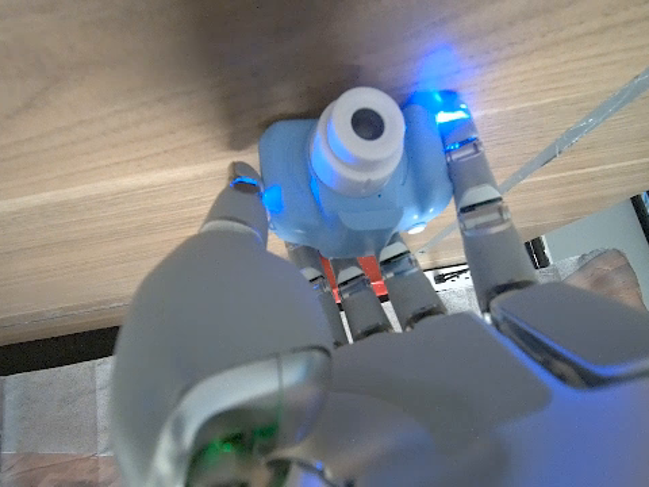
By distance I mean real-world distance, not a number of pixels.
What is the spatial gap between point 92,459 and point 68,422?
0.098m

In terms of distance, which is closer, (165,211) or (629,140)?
(165,211)

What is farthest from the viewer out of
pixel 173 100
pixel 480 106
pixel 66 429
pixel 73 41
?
pixel 66 429

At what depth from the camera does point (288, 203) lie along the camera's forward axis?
0.374 ft

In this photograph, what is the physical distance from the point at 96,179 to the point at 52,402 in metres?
0.800

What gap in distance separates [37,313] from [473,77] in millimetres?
611

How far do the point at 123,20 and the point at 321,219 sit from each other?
0.084m

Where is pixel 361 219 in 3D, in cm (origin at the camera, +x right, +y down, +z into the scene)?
(1.3, -0.8, 11.4)

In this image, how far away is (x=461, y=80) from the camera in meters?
0.139

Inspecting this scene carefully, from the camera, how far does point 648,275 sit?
5.057ft

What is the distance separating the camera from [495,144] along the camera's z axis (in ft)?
0.677

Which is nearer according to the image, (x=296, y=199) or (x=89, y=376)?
(x=296, y=199)

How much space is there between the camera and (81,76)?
0.098m

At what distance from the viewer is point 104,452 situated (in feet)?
1.993

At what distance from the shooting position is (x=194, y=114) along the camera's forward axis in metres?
0.126

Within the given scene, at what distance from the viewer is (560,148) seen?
0.756 feet

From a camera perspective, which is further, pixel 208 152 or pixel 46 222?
pixel 46 222

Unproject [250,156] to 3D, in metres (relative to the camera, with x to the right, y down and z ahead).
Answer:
(-0.041, -0.043, 0.162)

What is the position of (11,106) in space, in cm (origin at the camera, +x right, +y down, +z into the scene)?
(-11.6, -4.7, 10.2)

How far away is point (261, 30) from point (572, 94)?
16.5cm

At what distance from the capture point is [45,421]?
620 mm

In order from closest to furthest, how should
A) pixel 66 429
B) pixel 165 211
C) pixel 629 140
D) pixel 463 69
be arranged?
pixel 463 69 < pixel 165 211 < pixel 629 140 < pixel 66 429

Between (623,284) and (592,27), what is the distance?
803 mm
